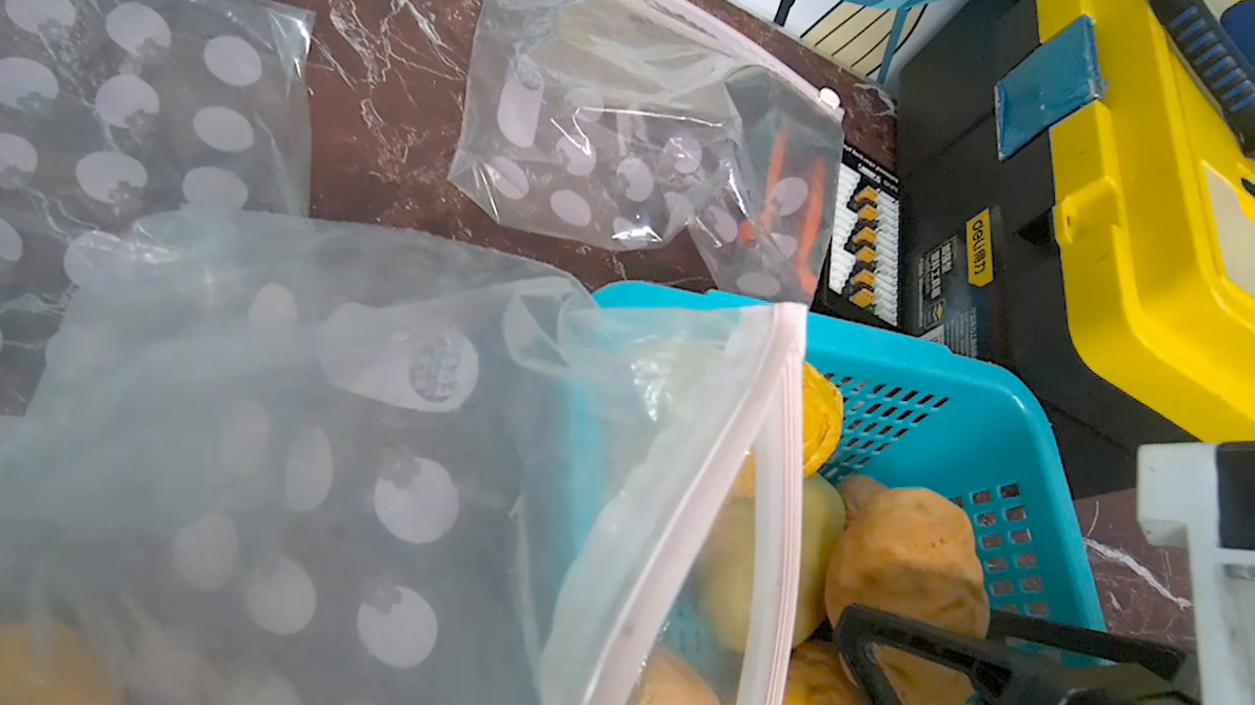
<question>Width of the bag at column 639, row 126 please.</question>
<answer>9.8 inches</answer>
